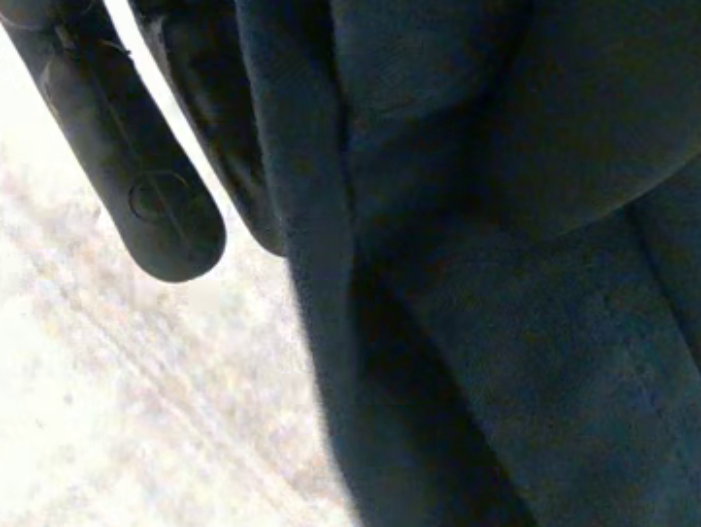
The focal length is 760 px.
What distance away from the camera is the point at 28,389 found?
0.629 metres

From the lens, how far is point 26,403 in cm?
62.7

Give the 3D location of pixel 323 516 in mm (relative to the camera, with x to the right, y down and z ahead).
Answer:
(-24, 228, 690)

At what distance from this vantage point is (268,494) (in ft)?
2.223

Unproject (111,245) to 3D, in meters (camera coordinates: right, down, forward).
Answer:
(-0.210, -0.016, 0.678)

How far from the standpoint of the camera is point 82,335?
654 mm

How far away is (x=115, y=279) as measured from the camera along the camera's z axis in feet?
2.208

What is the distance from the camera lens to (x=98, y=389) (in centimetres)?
64.8

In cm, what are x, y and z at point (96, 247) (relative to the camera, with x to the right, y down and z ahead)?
(-22.2, -1.4, 67.3)

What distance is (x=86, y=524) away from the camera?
2.043ft

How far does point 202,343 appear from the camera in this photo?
68.7cm

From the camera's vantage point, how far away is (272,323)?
2.338 feet
